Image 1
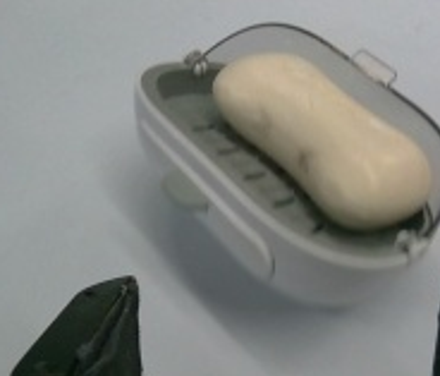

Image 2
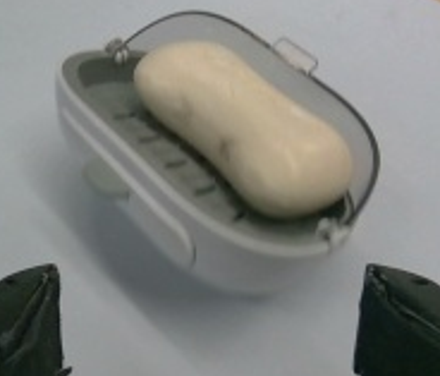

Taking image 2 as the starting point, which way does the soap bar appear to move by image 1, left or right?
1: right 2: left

1: right

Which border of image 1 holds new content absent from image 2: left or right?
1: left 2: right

1: left

